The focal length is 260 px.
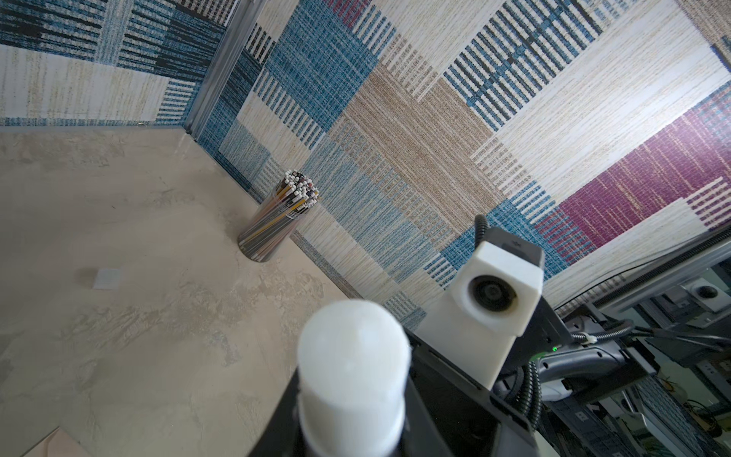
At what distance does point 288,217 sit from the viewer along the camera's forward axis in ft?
1.62

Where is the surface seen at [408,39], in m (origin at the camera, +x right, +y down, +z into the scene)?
(0.120, -0.351, 0.529)

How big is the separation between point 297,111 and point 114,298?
0.49 metres

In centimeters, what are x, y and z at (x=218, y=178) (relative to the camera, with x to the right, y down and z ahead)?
(-32.7, -9.9, 63.6)

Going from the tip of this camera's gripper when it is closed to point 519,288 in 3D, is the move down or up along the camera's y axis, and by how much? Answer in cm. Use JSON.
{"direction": "up", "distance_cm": 2.1}

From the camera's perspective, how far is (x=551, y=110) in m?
0.50

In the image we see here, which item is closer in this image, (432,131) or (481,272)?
(481,272)

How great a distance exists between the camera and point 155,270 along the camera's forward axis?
0.40 metres

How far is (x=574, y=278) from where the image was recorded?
1.939 feet

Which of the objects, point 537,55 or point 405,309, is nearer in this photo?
point 537,55

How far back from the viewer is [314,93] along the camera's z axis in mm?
613

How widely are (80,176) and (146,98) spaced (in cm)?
23.9

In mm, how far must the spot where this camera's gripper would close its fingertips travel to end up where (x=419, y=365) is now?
71

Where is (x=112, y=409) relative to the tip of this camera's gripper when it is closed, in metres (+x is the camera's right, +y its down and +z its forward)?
(-0.257, 0.142, 0.184)

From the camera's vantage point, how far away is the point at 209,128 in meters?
0.72

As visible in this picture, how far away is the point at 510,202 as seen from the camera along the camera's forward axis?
0.57 metres

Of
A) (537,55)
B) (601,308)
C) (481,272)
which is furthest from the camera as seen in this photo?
(601,308)

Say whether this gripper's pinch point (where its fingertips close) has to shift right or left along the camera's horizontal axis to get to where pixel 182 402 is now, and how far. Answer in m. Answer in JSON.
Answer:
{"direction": "left", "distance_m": 0.210}

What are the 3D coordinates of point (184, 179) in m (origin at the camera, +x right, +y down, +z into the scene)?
(-0.360, -0.082, 0.555)

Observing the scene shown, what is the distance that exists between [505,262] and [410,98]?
0.51 meters

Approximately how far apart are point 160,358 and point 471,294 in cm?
39.2

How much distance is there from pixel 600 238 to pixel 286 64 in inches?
31.28

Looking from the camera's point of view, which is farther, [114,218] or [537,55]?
[537,55]

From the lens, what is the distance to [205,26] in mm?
554

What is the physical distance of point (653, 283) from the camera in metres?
0.53

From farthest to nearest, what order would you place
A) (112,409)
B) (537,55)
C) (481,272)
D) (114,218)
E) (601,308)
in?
(601,308) > (537,55) > (114,218) > (112,409) > (481,272)

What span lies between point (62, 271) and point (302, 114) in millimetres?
503
